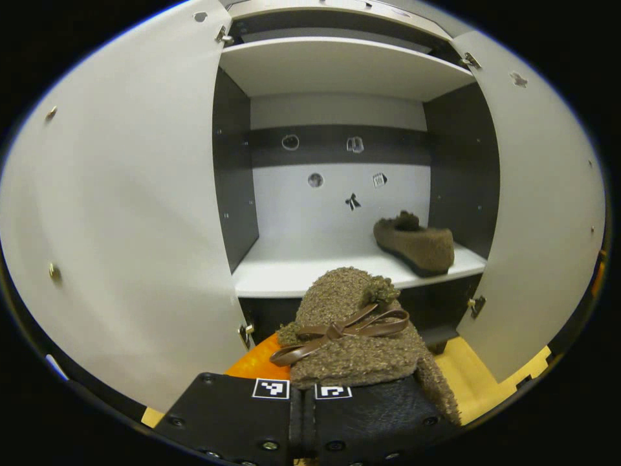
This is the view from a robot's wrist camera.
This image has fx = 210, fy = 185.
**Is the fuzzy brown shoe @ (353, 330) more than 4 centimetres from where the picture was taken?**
Yep.

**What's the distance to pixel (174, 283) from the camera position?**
15.4 centimetres.

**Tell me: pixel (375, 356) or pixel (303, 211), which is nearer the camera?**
Pixel (375, 356).

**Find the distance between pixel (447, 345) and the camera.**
40.8 centimetres.

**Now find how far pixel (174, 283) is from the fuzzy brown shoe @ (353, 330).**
15.8 centimetres.

